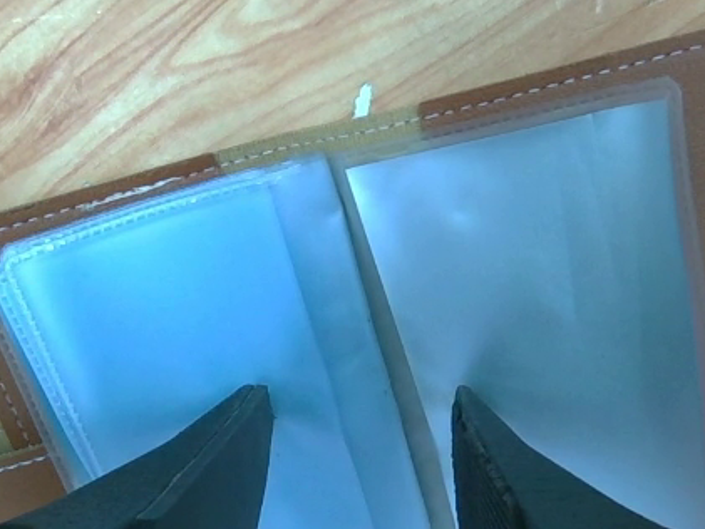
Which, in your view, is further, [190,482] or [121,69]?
[121,69]

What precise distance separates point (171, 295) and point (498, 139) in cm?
6.4

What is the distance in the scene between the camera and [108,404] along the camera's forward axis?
0.137 metres

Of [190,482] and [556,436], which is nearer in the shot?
[190,482]

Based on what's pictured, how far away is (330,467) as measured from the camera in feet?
0.471

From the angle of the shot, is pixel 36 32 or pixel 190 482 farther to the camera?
pixel 36 32

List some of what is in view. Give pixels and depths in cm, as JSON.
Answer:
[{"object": "card holder", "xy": [550, 245], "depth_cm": 12.7}]

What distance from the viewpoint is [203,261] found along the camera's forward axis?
0.432 ft

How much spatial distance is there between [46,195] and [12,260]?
2.0 centimetres

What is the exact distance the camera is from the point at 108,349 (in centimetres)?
13.4

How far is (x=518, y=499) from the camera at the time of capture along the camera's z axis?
0.084m

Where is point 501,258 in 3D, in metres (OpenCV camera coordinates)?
(0.027, -0.001, 0.129)

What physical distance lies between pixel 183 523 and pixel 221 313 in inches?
2.12

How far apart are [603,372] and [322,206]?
6.1cm

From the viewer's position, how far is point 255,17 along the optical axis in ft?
0.461

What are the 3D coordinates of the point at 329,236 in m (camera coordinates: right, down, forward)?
(-0.004, -0.005, 0.130)

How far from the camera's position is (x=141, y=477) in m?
0.094

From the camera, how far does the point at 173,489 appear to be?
0.292ft
